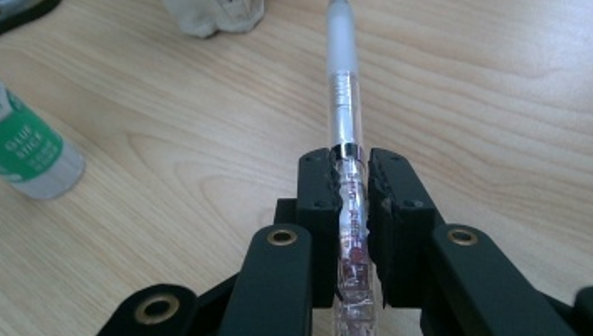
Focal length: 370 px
which is nearer, the surface at (456, 175) or the surface at (535, 0)
Answer in a sentence.
I'd say the surface at (456, 175).
How far is the surface at (481, 271) from me, looking through this camera? Tell me briefly.
Depth: 0.059 m.
How far does the camera sit from the surface at (477, 180)? Answer in a sentence.
The surface at (477, 180) sits about 0.136 m away.
camera to the surface at (254, 189) distance pls
Tell me briefly.
Roughly 0.147 m from the viewpoint.
Estimate how far from the lens the surface at (536, 197) is. Tell me briefly.
Around 0.129 m.
Tell me how far into the scene the surface at (141, 59) sits, measured from the camera. Tell me briefly.
About 0.198 m.
